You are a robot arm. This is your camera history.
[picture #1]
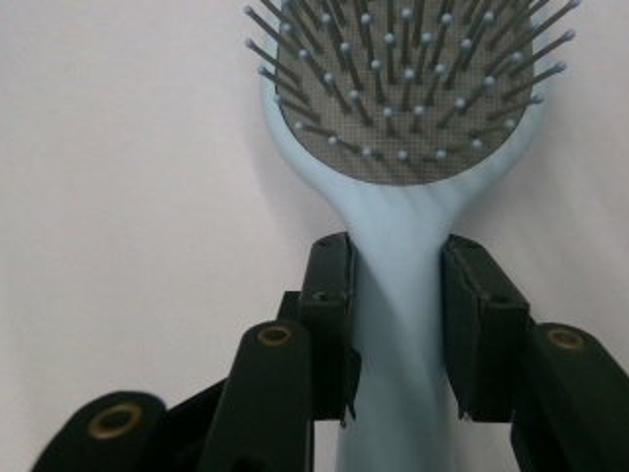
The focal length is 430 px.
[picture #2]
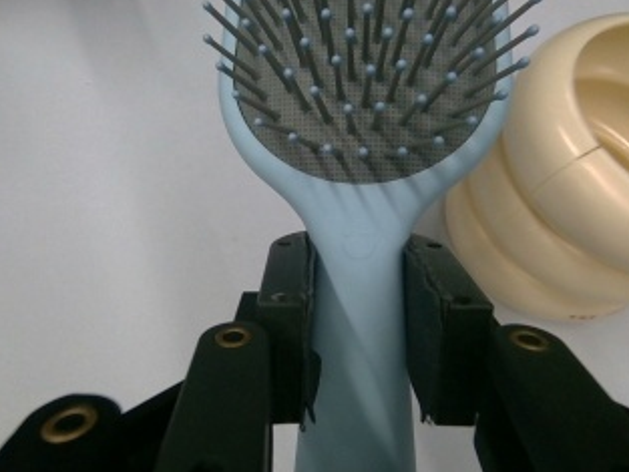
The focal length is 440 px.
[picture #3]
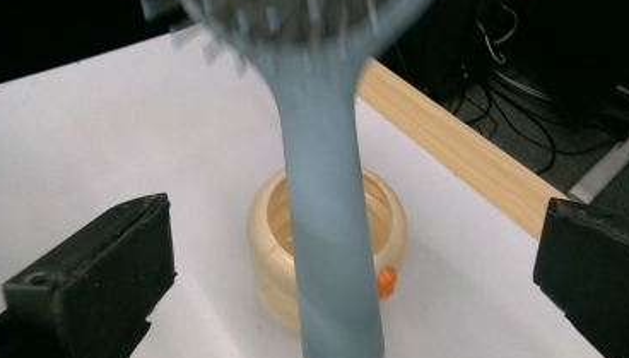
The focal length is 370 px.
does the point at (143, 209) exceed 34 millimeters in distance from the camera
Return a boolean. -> True
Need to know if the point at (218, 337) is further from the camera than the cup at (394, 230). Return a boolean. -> True
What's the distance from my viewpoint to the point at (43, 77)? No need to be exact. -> It's roughly 446 millimeters from the lens.
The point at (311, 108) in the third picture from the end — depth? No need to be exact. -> Somewhere near 82 millimeters.
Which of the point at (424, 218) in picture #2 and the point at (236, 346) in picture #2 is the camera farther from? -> The point at (424, 218) in picture #2 is farther.
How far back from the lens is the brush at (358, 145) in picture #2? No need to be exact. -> Around 80 millimeters.
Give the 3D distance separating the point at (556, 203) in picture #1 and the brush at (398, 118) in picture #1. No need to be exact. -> Looks like 67 millimeters.
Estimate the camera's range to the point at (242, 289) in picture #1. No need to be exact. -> About 123 millimeters from the camera.
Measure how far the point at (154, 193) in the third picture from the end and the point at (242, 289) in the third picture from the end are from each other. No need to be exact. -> That's roughly 42 millimeters.
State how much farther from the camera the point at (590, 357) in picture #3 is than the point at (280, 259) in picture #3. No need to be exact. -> Roughly 69 millimeters.
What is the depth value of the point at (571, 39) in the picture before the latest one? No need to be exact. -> Depth: 153 millimeters.
